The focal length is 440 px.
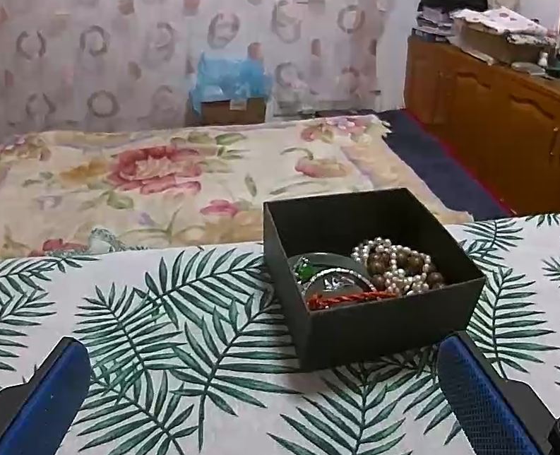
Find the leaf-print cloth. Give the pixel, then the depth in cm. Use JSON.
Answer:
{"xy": [236, 442], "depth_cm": 22.8}

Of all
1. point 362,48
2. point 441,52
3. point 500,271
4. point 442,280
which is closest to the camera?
point 442,280

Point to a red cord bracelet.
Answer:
(347, 299)

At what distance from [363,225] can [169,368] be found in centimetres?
19.8

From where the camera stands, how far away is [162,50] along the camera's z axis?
1895 mm

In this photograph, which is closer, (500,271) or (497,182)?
(500,271)

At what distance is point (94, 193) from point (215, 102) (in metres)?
1.003

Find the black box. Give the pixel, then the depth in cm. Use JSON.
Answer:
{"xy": [372, 322], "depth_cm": 25.7}

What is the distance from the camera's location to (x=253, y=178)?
114.3 centimetres

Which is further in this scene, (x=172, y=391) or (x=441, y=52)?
(x=441, y=52)

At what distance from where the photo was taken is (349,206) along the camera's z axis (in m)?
0.359

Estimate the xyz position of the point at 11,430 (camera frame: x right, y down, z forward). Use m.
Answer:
(-0.053, 0.041, 0.067)

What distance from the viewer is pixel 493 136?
5.387 ft

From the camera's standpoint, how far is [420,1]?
2.038 meters

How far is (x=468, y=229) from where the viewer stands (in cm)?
40.9

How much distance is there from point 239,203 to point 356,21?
1.474 meters

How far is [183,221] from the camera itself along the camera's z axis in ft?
3.063

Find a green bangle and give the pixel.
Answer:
(320, 261)

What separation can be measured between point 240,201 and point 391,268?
0.724 m

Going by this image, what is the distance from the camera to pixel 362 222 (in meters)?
0.367

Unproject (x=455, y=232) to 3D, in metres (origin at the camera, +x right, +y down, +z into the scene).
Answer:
(0.172, 0.006, 0.404)
